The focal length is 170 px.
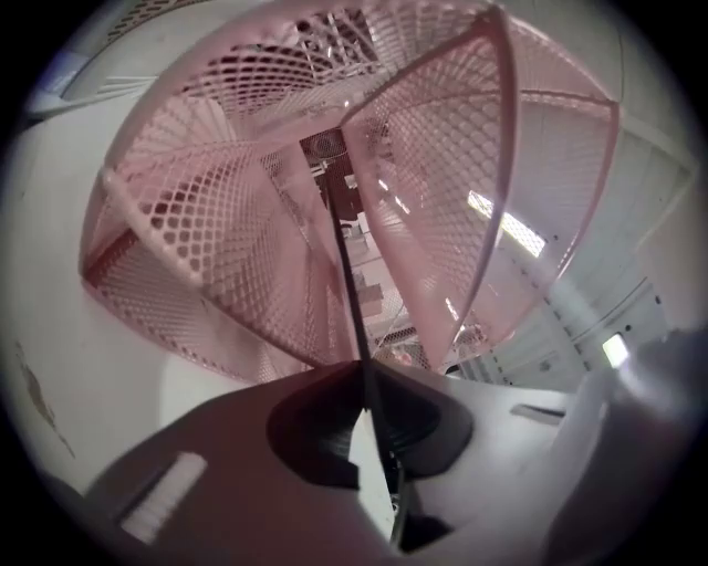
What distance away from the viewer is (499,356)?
2484 mm

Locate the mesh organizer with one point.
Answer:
(221, 222)

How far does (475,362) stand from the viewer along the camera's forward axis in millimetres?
3313
